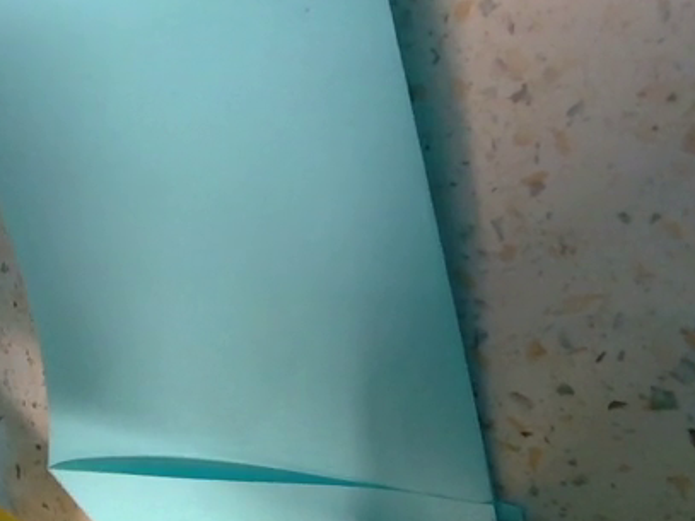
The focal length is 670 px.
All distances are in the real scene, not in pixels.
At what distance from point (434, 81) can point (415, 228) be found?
19 mm

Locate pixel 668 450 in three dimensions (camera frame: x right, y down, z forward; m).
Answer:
(0.037, 0.022, 0.074)

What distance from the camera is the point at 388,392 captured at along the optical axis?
0.10 meters

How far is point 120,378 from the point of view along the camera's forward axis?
138mm

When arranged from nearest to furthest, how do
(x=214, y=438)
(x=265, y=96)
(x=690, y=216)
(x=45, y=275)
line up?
(x=690, y=216)
(x=265, y=96)
(x=214, y=438)
(x=45, y=275)

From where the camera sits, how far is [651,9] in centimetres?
7.0

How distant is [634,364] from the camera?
7.5 centimetres

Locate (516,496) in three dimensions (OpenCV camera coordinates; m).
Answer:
(0.023, 0.032, 0.086)

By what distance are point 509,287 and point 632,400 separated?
0.065 feet

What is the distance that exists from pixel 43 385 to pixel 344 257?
0.10 meters

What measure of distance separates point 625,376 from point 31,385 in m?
0.14

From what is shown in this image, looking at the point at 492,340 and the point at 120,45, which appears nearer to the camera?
the point at 492,340

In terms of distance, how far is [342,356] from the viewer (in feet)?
0.33

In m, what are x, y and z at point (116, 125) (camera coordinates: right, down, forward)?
(-0.041, -0.024, 0.124)

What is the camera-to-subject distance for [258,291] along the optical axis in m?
0.11

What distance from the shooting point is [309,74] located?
0.316 ft

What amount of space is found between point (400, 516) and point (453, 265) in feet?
0.13

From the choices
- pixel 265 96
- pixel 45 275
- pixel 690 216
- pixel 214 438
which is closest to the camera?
pixel 690 216

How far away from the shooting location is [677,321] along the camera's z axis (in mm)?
72

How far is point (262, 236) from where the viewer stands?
107 mm

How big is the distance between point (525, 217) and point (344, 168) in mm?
28

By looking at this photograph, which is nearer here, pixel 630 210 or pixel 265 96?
pixel 630 210
